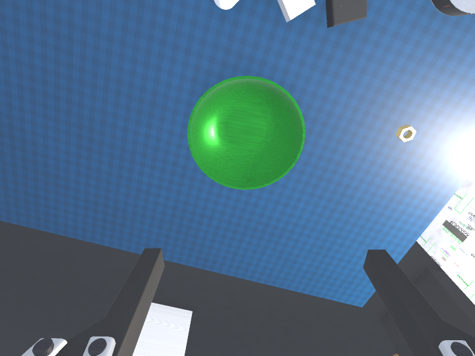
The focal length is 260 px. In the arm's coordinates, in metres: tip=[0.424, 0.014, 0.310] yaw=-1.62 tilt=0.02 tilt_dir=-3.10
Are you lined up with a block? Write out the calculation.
Block: at (344, 11)
Where the gripper would land: (248, 116)
Gap right in the picture ~ 0.101 m
Gap up in the picture ~ 0.116 m
Picture right, in the arm's axes = (cos(yaw), sin(yaw)) = (cos(-1.62), sin(-1.62)) = (-0.049, -0.999)
Picture up, in the arm's axes = (-sin(yaw), cos(yaw)) = (0.999, -0.049)
Move = gap right * picture right + gap up * picture up = 0.101 * (-0.049, -0.999) + 0.116 * (0.999, -0.049) = (0.111, -0.107) m
Goal = tip + move = (0.424, 0.014) + (0.111, -0.107) = (0.535, -0.093) m
Distance to move = sqrt(0.111**2 + (-0.107)**2) = 0.154 m
Lined up (within 0.02 m)? 0.154 >= 0.02, so no
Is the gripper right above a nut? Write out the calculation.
Nut: at (408, 135)
Where the gripper would land: (248, 116)
Gap right in the picture ~ 0.222 m
Gap up in the picture ~ -0.026 m
Picture right, in the arm's axes = (cos(yaw), sin(yaw)) = (cos(-1.62), sin(-1.62)) = (-0.049, -0.999)
Picture up, in the arm's axes = (-sin(yaw), cos(yaw)) = (0.999, -0.049)
Move = gap right * picture right + gap up * picture up = 0.222 * (-0.049, -0.999) + (-0.026) * (0.999, -0.049) = (-0.037, -0.221) m
Goal = tip + move = (0.424, 0.014) + (-0.037, -0.221) = (0.387, -0.207) m
Distance to move = sqrt((-0.037)**2 + (-0.221)**2) = 0.224 m
Lined up (within 0.02 m)? 0.224 >= 0.02, so no
